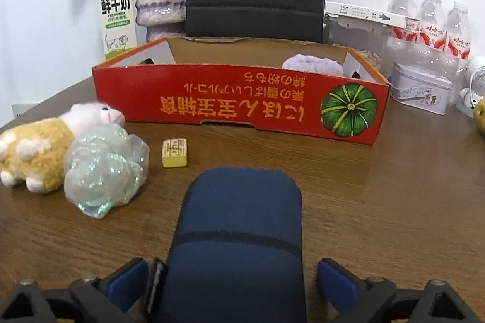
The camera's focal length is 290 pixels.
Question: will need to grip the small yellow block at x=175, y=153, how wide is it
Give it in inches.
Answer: 0.9 in.

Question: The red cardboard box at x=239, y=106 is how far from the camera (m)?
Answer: 0.285 m.

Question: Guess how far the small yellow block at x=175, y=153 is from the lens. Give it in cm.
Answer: 24.1 cm.

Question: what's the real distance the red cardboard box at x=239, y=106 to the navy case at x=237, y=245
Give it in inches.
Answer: 7.7 in.

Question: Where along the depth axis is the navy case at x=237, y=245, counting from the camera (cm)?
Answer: 12.6 cm.

